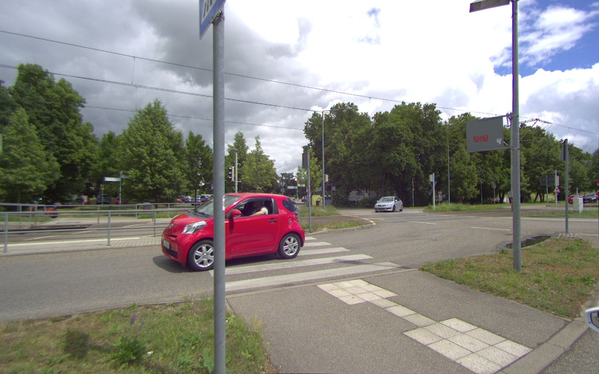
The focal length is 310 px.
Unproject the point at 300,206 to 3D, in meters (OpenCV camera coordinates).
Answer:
(-0.04, 0.41, 7.34)

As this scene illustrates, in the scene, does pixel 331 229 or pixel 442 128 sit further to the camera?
pixel 442 128

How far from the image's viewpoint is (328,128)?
218 feet

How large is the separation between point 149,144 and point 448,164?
1540 inches

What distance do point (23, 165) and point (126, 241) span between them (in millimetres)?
19225

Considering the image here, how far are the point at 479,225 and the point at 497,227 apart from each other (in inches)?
34.4

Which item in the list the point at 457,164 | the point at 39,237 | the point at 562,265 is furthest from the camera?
the point at 457,164

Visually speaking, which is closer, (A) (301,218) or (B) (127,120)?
(A) (301,218)

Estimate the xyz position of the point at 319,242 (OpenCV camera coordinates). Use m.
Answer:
(0.50, 1.47, 8.85)

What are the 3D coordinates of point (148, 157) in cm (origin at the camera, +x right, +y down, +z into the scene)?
(-1205, -236, 2405)

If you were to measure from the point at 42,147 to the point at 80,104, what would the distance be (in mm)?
6874

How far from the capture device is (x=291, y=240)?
23.3 ft

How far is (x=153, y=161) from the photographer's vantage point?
24658 mm

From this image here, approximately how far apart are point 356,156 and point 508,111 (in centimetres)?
3887

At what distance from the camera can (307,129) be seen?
7141 centimetres

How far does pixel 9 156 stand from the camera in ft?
67.9

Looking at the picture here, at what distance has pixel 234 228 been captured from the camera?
20.3 feet

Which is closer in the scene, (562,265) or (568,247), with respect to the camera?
(562,265)

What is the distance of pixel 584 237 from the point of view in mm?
9843

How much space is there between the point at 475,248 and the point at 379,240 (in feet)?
8.46

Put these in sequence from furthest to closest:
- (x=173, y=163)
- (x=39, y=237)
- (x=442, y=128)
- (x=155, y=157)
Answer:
(x=442, y=128), (x=173, y=163), (x=155, y=157), (x=39, y=237)

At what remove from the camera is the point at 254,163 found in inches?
937

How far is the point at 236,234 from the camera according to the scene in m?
6.46
